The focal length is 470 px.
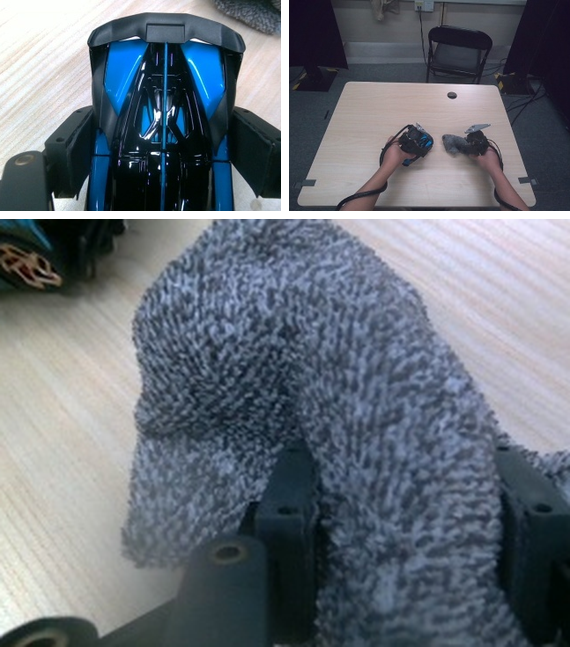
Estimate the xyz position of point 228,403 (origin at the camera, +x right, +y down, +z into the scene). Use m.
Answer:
(-0.011, -0.006, 0.097)

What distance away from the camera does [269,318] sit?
0.300 ft

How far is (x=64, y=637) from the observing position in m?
0.059

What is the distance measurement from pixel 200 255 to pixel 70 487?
74mm

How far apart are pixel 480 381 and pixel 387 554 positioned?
0.073m

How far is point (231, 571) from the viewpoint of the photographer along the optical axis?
2.56 inches

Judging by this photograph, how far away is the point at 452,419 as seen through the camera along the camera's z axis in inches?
2.99

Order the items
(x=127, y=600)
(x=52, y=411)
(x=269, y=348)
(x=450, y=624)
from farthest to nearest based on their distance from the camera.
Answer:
(x=52, y=411), (x=127, y=600), (x=269, y=348), (x=450, y=624)

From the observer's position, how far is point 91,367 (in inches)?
5.97

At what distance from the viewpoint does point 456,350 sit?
0.130 meters

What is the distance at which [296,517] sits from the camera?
71 millimetres

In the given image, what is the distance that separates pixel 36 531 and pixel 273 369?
8.3 cm

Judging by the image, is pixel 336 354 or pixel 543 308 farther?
pixel 543 308

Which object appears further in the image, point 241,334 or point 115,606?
point 115,606

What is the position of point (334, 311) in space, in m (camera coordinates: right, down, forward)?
(0.009, -0.022, 0.086)

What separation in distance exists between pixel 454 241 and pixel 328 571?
0.391 ft

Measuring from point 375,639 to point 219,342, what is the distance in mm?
60

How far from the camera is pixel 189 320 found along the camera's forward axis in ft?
0.311

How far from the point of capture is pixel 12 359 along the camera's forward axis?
159 mm

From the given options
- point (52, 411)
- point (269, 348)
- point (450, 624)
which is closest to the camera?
point (450, 624)

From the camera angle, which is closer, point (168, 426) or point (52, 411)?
point (168, 426)

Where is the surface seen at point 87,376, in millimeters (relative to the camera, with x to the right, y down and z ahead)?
(-58, -17, 151)
